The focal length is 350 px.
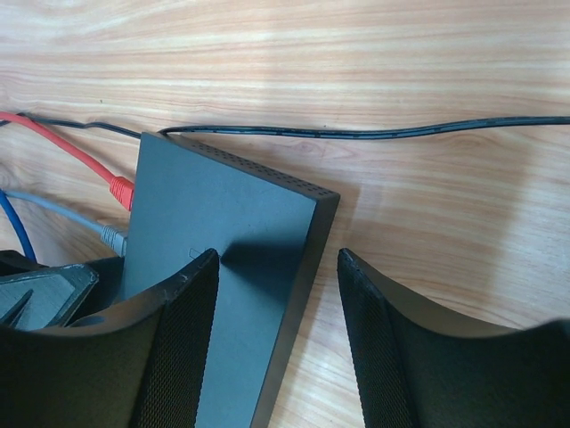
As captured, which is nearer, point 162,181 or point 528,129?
point 528,129

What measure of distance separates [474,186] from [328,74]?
0.237ft

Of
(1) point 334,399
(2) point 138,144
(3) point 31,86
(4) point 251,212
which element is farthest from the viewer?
(3) point 31,86

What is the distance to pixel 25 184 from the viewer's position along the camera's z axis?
28.4 centimetres

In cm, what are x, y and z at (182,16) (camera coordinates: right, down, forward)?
(-5.2, -10.2, 17.8)

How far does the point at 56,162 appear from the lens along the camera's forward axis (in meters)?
0.26

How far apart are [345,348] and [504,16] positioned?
14.0cm

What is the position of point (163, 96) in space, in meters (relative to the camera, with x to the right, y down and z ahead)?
(-0.066, -0.065, 0.192)

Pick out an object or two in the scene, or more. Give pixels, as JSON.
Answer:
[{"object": "black cable", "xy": [373, 134]}]

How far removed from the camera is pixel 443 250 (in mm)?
130

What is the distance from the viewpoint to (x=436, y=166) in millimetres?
127

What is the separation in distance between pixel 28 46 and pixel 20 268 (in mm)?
164

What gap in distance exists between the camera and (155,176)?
0.17m

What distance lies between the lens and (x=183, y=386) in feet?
0.31

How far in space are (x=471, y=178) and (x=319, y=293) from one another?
8.0cm

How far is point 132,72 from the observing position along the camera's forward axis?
202mm

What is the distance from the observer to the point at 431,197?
130 millimetres

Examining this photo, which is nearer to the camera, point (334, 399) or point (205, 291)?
point (205, 291)
